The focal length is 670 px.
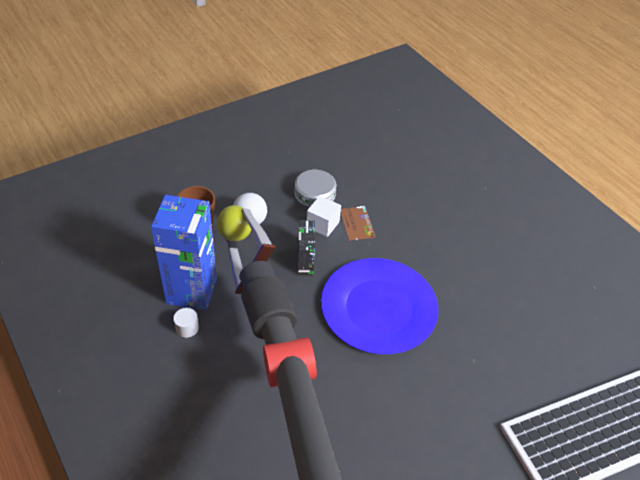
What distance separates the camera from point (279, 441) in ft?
3.408

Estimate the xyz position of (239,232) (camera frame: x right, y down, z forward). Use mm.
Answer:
(-141, -13, 1178)

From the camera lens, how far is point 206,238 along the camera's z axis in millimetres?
1105

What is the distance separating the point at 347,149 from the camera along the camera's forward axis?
1.496m

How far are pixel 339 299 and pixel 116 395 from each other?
0.412 metres

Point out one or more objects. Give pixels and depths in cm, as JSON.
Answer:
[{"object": "box", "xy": [306, 247], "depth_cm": 120.2}]

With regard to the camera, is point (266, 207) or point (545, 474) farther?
point (266, 207)

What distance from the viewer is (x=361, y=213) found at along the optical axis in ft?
4.487

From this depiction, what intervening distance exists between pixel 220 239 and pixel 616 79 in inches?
90.35

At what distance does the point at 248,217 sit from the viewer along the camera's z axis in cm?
116.0

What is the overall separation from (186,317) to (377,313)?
0.336 metres

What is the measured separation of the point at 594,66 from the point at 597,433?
91.51 inches

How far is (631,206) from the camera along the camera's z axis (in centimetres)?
239.6

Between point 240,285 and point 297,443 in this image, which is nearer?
point 297,443

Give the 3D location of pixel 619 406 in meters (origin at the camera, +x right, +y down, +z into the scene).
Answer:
(0.489, 0.272, 1.094)

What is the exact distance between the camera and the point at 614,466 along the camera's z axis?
3.371ft

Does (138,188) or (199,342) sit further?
(138,188)

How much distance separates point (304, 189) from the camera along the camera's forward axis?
135.5 centimetres
